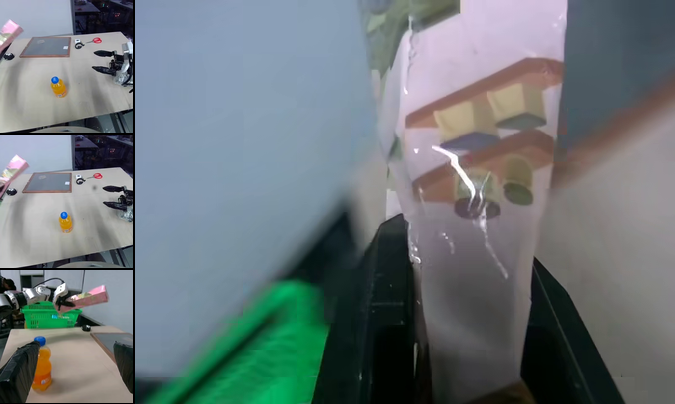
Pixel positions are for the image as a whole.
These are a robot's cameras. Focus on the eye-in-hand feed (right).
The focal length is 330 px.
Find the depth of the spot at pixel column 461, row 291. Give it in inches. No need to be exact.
The estimated depth of the spot at pixel column 461, row 291 from the camera is 2 in.
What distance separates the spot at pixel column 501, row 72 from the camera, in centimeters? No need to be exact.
The spot at pixel column 501, row 72 is at a depth of 6 cm.
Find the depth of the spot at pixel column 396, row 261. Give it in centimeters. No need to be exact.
The spot at pixel column 396, row 261 lies at roughly 7 cm from the camera.
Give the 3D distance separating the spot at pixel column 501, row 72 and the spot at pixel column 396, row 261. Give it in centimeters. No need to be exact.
The distance from the spot at pixel column 501, row 72 to the spot at pixel column 396, row 261 is 4 cm.
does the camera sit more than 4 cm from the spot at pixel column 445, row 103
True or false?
True.
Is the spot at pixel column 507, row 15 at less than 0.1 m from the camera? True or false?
True.
